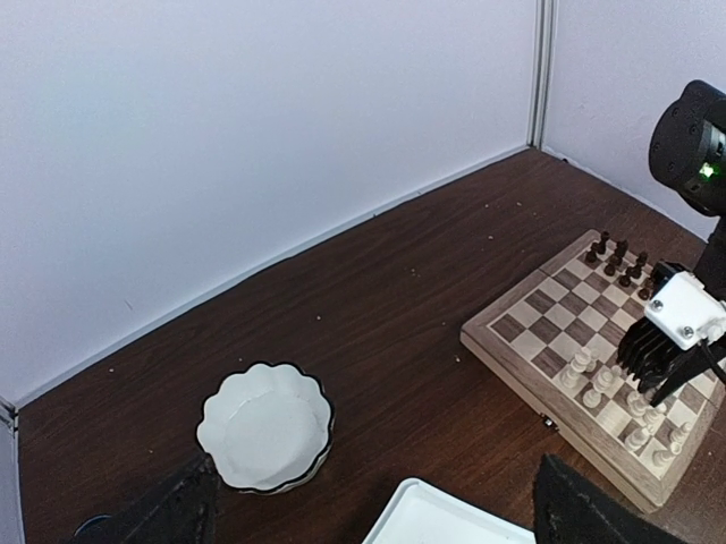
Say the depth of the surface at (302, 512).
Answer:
12.1 inches
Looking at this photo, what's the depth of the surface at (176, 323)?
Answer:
19.4 inches
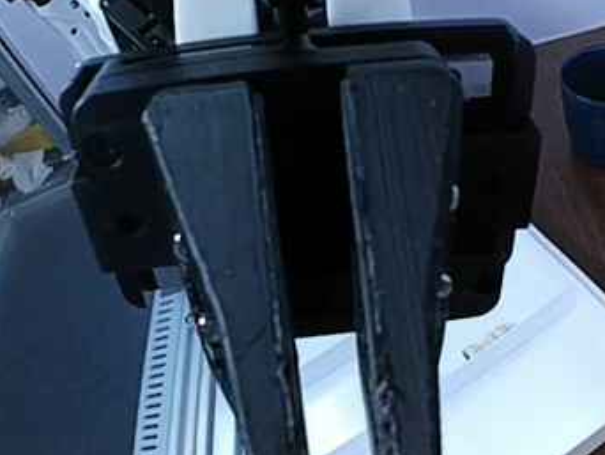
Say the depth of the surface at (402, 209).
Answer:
3.3 inches
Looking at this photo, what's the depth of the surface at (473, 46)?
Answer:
4.7 inches
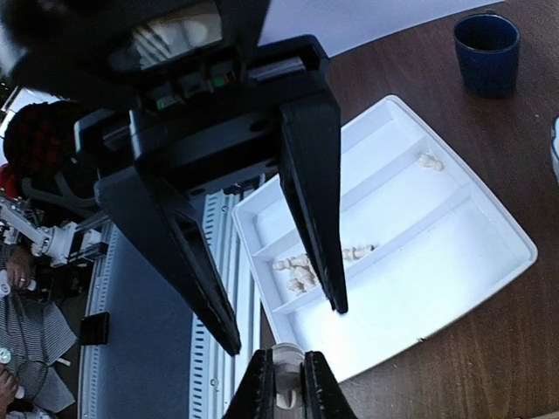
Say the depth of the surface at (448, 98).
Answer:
13.8 inches
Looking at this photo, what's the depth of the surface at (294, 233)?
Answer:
14.4 inches
